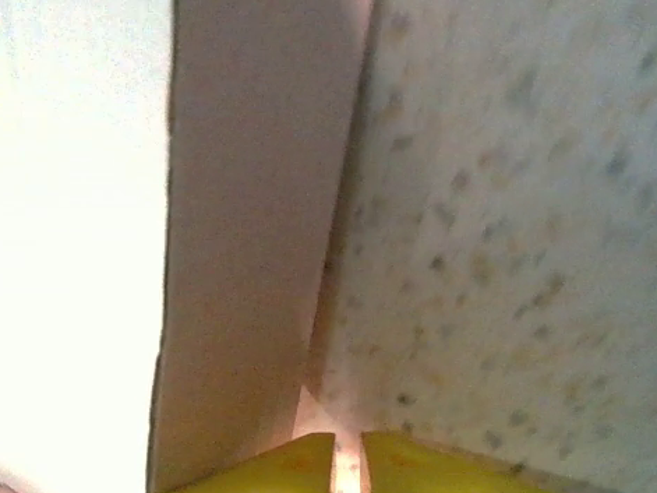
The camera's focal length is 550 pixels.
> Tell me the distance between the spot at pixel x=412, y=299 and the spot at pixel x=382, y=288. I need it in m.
about 0.005 m
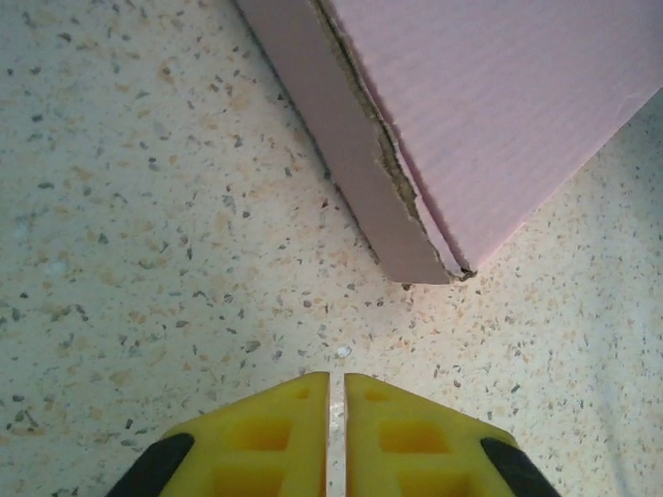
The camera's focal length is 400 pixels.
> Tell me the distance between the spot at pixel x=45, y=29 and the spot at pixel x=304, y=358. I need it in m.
about 0.108 m
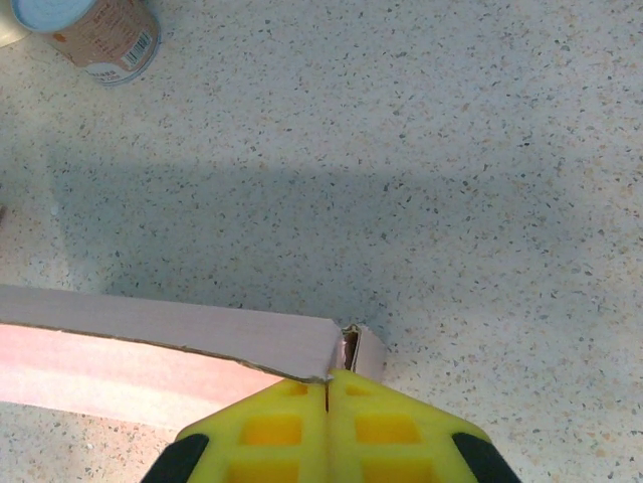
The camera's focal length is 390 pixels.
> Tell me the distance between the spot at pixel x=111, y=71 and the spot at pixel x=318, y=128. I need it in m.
about 0.175 m
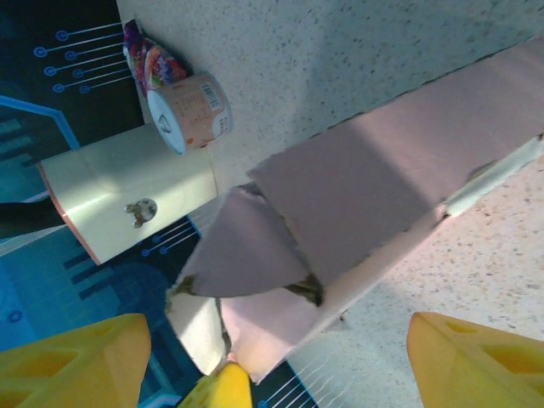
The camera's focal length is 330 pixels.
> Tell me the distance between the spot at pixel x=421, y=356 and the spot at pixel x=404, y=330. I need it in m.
about 0.229 m
